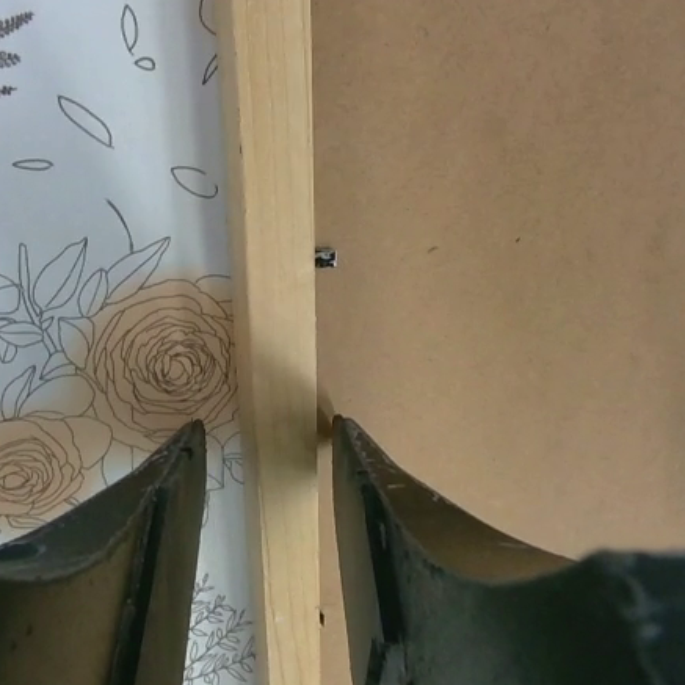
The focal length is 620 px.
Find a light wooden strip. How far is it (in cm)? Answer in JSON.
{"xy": [262, 10], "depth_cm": 11.6}
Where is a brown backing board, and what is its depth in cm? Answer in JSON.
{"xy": [541, 146], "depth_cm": 15.3}
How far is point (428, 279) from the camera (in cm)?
15.6
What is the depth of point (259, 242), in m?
0.128
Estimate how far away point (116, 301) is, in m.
0.135
